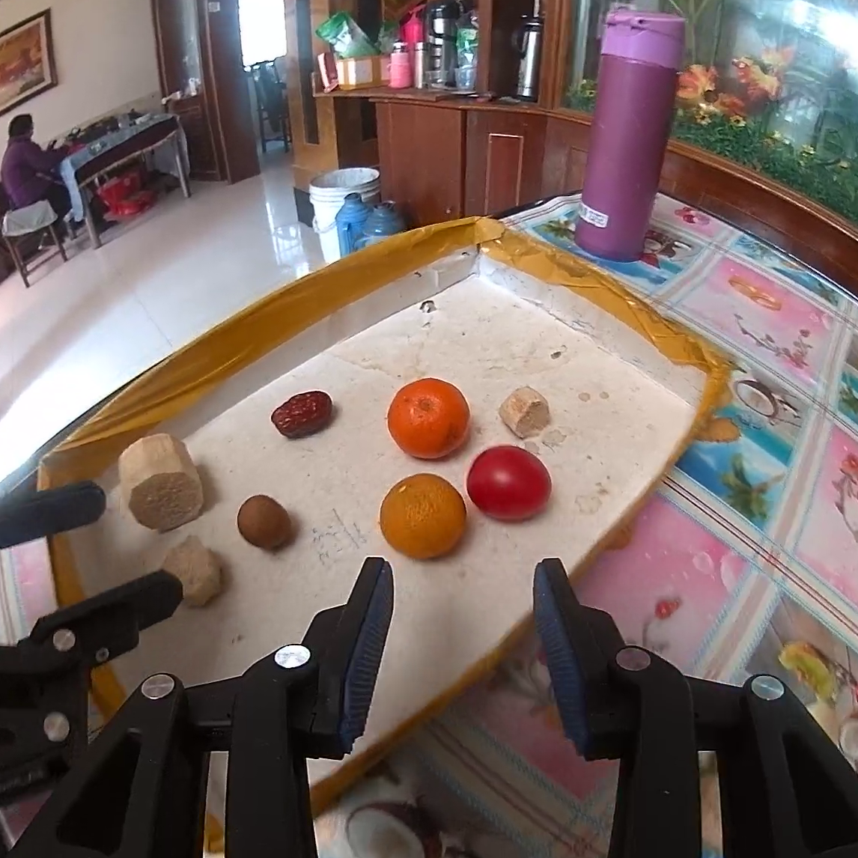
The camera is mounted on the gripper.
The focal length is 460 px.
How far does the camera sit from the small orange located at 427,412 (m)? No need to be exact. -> That's 0.19 m.
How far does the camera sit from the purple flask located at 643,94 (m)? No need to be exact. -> That's 0.24 m.
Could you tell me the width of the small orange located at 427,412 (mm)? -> Around 35 mm across.
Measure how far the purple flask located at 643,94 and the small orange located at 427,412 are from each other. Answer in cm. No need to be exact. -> They're about 29 cm apart.
